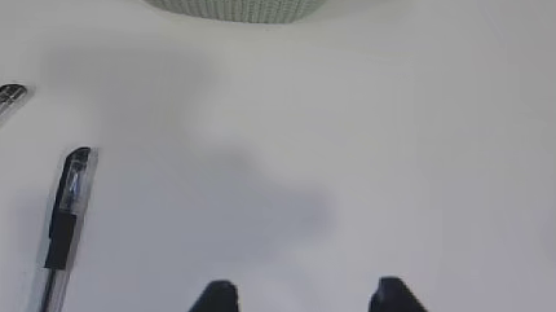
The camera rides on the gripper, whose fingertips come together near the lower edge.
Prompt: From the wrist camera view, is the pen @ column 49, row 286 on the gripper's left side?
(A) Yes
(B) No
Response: (A)

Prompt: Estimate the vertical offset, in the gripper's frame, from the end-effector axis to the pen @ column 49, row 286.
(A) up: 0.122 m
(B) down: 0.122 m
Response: (B)

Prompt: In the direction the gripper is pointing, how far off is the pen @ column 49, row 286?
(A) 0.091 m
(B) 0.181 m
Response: (B)

